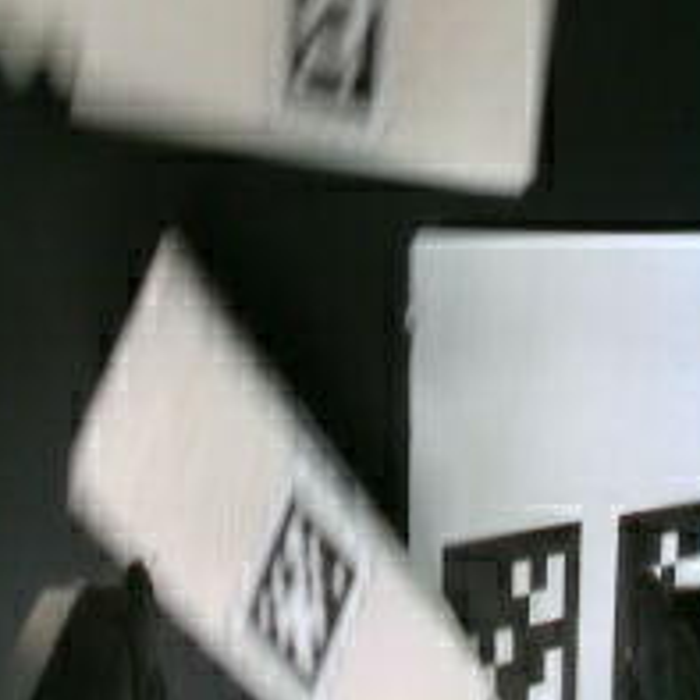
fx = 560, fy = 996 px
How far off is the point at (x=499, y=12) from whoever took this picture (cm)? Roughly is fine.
It's 13 cm away.
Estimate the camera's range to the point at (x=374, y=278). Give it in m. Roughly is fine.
The camera is 0.16 m from the point at (x=374, y=278).
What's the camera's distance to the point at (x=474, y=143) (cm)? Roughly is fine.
The point at (x=474, y=143) sits about 13 cm away.
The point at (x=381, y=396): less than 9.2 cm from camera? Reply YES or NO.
NO
